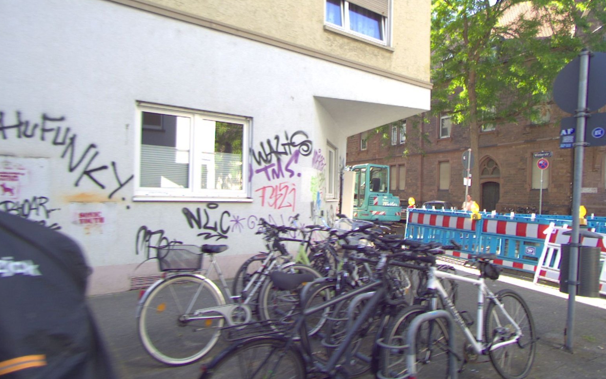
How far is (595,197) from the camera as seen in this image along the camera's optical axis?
771 inches

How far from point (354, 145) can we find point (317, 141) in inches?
1140

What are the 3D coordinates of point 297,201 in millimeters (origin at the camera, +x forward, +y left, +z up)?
(7109, 104, -216)

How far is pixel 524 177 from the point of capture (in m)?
22.2

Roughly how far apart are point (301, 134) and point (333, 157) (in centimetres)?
357

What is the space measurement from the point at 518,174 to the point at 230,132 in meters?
18.4

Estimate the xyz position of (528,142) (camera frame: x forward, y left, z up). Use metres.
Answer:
(22.11, -12.93, 2.60)

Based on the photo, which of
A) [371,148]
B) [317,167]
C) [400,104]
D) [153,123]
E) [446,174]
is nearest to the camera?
[317,167]

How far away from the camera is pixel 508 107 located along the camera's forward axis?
18.6 meters

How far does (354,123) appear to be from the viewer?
11.0 m

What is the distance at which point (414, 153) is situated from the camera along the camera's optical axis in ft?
96.9

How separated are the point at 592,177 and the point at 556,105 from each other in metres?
19.7

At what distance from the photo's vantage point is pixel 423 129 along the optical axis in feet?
95.6

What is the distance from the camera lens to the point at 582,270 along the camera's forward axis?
12.5 feet

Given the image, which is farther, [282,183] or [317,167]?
[317,167]

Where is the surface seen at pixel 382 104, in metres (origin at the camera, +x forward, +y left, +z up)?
(8.78, -1.80, 1.85)

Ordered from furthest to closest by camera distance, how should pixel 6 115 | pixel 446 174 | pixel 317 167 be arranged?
pixel 446 174 > pixel 317 167 > pixel 6 115

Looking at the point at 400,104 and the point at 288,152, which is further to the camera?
the point at 400,104

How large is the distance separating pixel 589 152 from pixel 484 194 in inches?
264

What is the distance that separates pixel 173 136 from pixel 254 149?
484cm

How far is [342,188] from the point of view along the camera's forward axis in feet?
35.8

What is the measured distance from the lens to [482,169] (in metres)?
25.1
